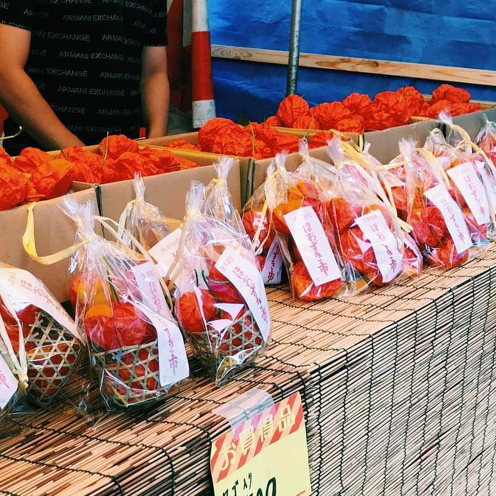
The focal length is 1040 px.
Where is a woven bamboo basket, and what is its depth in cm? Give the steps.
Position in the image: (49, 359)
Endpoints: (45, 406), (52, 317)
Size in the image = √((52 − 45)² + (406 − 317)²) = 89 px
Real size ≈ 9.3 cm
Distance from the camera = focal length × real size ÷ size in the image = 1040 × 9.3 ÷ 89 = 108.7 cm
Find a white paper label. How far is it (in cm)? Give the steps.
Position in the image: (162, 327)
Endpoints: (141, 263), (178, 380)
Size in the image = √((178 − 141)² + (380 − 263)²) = 123 px
Real size ≈ 12.8 cm
Distance from the camera = focal length × real size ÷ size in the image = 1040 × 12.8 ÷ 123 = 108.2 cm
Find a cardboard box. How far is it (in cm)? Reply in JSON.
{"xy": [1, 243], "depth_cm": 116.8}
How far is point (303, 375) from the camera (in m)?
1.18
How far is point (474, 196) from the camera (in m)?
1.57
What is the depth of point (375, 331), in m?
1.29
